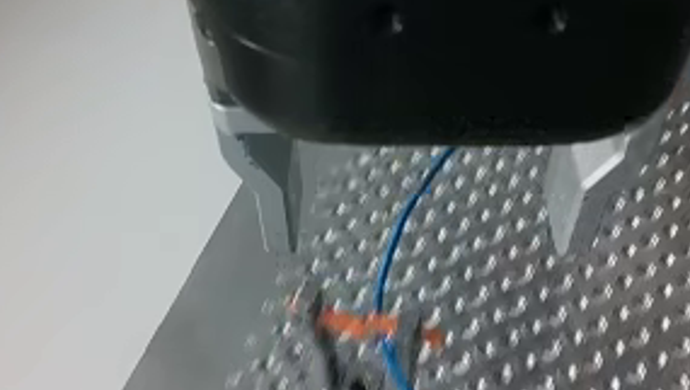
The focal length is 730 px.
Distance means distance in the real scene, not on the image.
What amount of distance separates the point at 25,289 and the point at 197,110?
161mm

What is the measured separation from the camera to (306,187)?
1.433ft

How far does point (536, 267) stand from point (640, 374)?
7.4cm

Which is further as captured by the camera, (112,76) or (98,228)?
(112,76)

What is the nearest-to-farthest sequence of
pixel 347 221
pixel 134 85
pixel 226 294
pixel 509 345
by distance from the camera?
pixel 509 345 → pixel 226 294 → pixel 347 221 → pixel 134 85

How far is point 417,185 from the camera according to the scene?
1.403 ft

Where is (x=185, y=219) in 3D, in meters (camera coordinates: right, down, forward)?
(-0.095, 0.014, 0.443)

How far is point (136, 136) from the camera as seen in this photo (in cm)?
49.2

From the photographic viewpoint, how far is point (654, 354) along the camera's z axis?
1.163ft

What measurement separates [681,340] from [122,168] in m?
0.34

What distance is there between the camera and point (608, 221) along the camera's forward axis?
0.41 meters

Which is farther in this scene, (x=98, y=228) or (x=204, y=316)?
(x=98, y=228)

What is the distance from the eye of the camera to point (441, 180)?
1.426 ft

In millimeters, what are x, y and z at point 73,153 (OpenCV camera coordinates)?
(-176, -27, 486)

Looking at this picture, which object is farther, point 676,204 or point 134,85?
point 134,85

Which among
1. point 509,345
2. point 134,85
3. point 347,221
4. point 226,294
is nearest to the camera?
point 509,345

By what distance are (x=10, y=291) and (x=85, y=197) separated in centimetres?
7.2

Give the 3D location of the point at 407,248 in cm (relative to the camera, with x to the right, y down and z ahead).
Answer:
(3.5, 2.9, 40.4)

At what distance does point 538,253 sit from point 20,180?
322 millimetres

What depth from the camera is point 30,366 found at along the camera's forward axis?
15.27 inches

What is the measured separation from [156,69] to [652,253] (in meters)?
0.36

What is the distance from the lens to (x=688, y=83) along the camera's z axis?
47.3 centimetres

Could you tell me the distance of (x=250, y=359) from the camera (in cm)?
36.7
